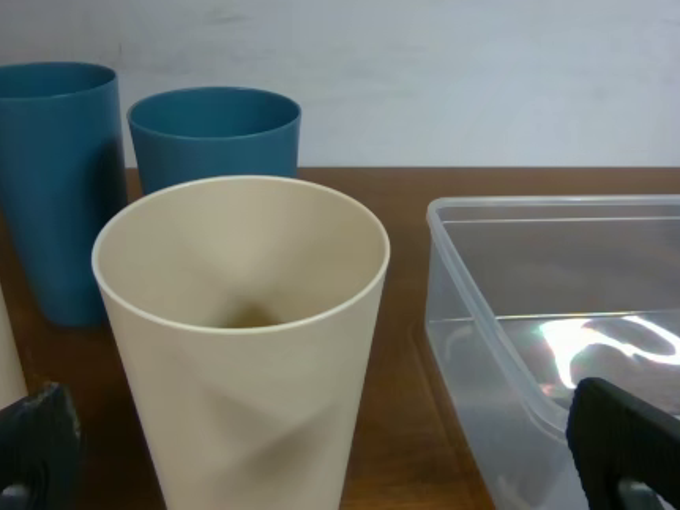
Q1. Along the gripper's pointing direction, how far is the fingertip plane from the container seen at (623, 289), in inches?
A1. 10.1 in

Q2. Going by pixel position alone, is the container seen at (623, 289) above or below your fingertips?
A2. above

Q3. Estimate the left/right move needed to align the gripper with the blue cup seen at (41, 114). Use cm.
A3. left 15.8 cm

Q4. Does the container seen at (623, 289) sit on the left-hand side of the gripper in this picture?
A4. no

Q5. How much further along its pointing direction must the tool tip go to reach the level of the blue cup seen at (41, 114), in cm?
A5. 20.7 cm

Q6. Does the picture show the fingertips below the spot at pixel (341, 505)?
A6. no

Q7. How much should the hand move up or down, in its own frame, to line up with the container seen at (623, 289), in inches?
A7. down 5.5 in

